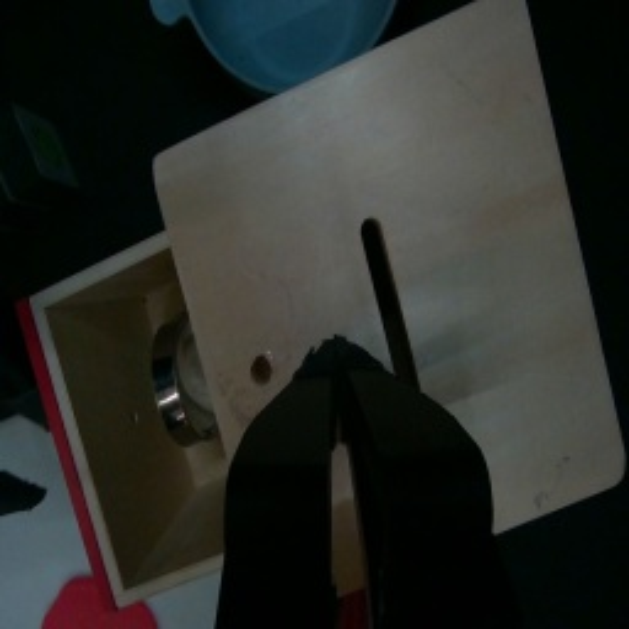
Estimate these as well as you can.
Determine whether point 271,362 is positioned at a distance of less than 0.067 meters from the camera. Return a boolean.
False

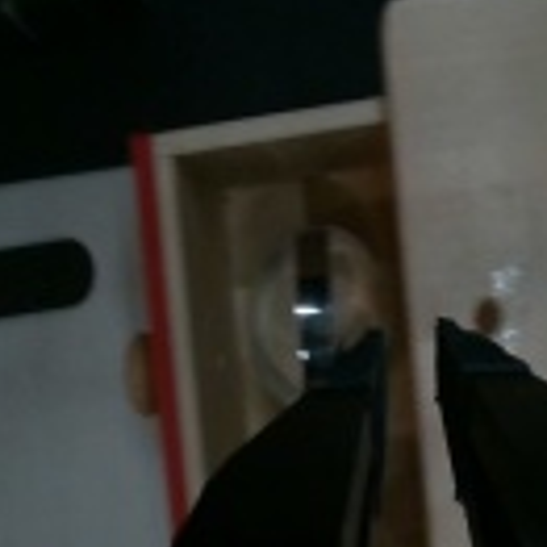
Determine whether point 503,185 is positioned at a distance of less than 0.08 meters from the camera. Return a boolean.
False

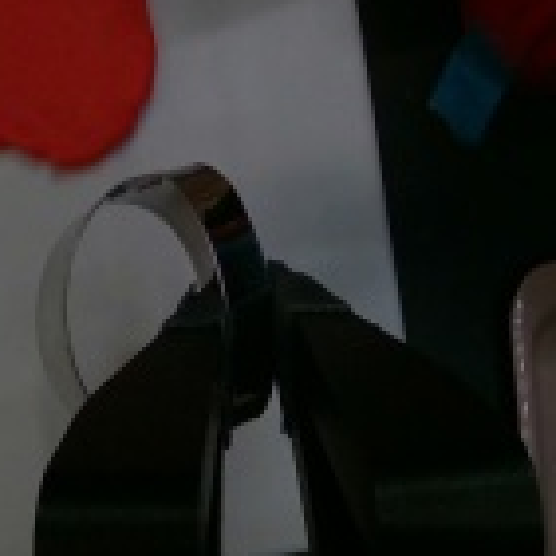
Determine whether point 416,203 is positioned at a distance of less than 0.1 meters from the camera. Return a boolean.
False

